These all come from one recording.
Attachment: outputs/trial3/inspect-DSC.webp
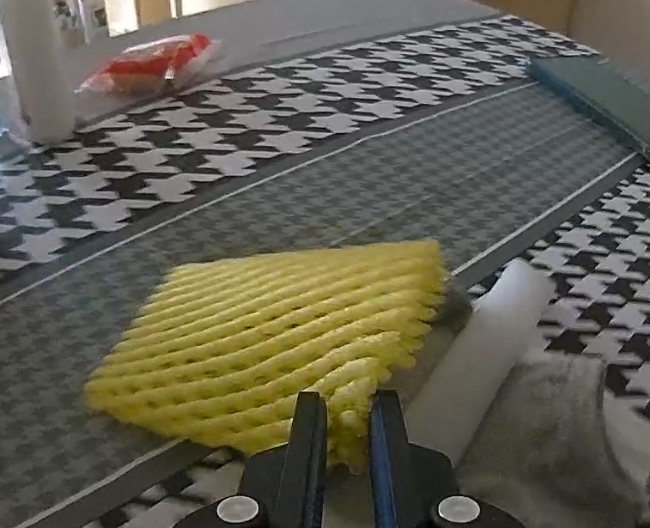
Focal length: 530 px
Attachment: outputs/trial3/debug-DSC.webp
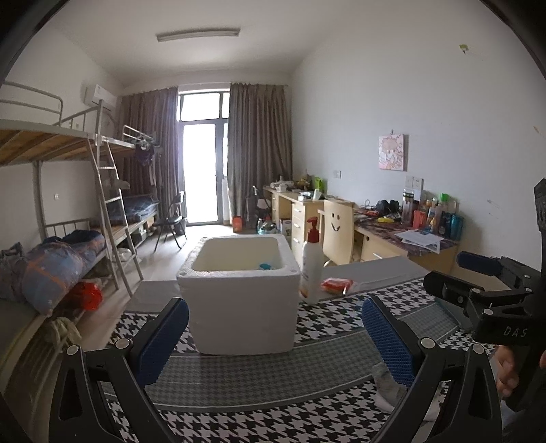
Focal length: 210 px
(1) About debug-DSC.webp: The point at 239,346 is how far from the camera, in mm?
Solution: 308 millimetres.
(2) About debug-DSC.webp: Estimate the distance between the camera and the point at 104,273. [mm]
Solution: 1693 millimetres.
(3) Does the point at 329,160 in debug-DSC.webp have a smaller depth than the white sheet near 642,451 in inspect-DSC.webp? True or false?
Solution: False.
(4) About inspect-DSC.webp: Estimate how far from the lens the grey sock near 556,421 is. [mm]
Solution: 149 millimetres.
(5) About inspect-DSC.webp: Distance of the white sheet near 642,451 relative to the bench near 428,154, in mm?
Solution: 193 millimetres.
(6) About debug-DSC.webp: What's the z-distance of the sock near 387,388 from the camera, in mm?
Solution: 217 millimetres.
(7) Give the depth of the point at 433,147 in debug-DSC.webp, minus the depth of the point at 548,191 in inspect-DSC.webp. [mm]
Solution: 744 millimetres.
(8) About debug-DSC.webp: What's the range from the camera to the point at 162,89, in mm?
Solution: 2708 millimetres.
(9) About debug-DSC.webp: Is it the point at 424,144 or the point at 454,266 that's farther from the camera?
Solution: The point at 424,144.
